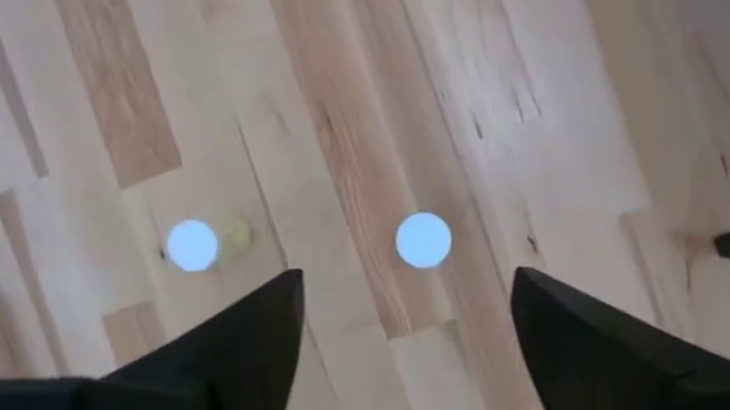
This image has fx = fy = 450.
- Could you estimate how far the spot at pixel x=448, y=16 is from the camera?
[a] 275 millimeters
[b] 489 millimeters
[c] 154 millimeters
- a
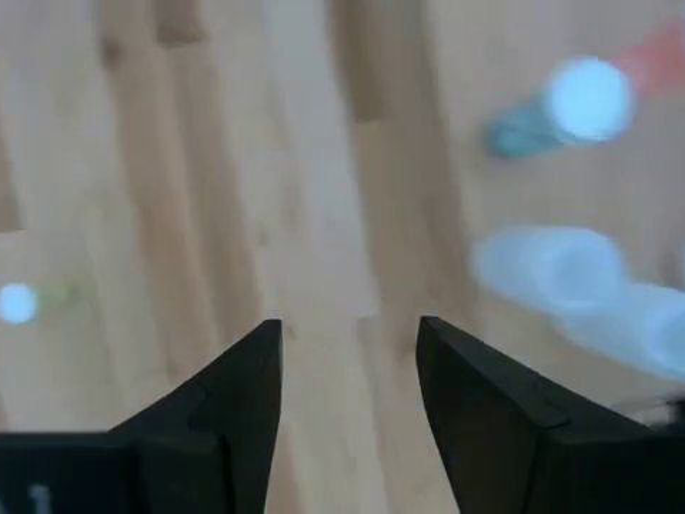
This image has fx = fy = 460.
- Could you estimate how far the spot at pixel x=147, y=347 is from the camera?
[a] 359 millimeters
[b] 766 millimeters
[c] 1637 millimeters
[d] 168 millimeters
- a
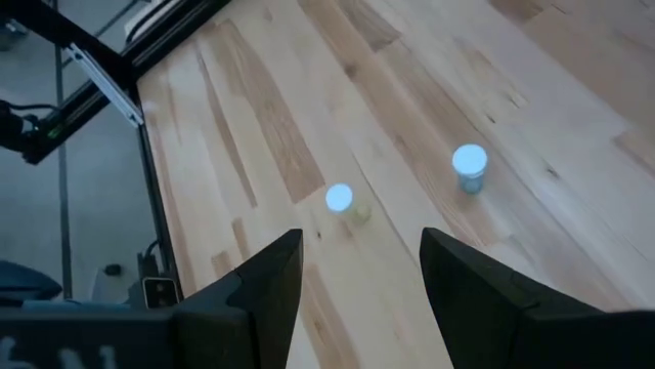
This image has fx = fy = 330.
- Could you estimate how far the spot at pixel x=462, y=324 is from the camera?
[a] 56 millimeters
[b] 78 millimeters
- b
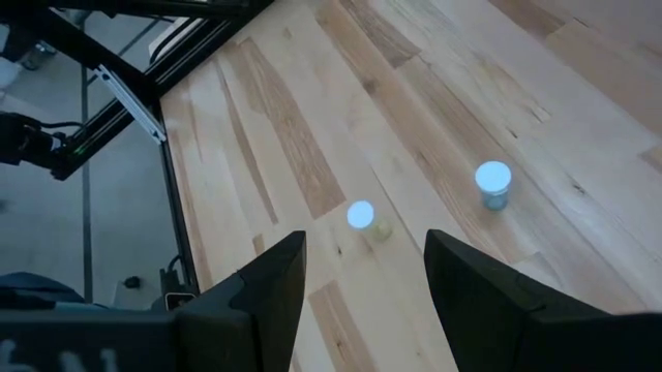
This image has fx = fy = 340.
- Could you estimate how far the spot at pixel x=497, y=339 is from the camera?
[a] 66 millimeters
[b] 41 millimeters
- a
